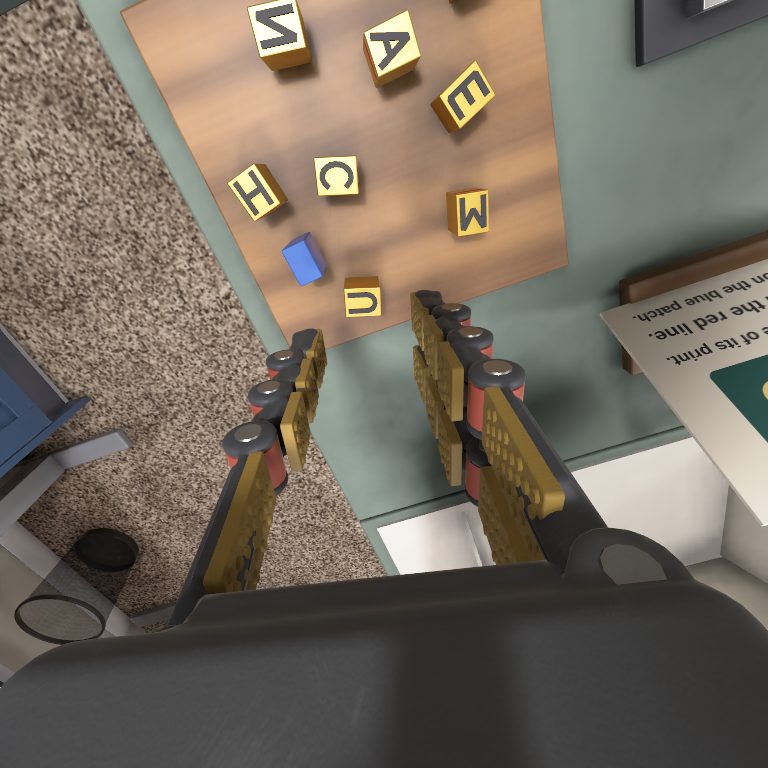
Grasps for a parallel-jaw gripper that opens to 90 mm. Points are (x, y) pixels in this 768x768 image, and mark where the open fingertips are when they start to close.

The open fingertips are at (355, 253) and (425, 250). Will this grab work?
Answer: No

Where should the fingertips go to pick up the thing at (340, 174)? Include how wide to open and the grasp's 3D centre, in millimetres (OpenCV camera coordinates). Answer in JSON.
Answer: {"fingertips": [[300, 176], [377, 172]], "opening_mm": 44, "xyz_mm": [-26, -119, 223]}

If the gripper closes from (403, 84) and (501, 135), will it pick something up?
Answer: No

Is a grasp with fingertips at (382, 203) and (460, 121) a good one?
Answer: No

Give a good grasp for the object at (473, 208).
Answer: [[428, 214], [497, 205]]

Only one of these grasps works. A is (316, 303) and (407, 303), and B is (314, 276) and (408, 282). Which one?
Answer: A

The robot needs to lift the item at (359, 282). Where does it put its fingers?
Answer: [[329, 293], [394, 290]]

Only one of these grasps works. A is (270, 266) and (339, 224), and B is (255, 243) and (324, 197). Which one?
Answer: A

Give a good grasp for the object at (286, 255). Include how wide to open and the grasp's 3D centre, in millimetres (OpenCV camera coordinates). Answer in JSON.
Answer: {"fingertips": [[281, 265], [335, 239]], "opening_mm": 37, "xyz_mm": [-46, -80, 240]}

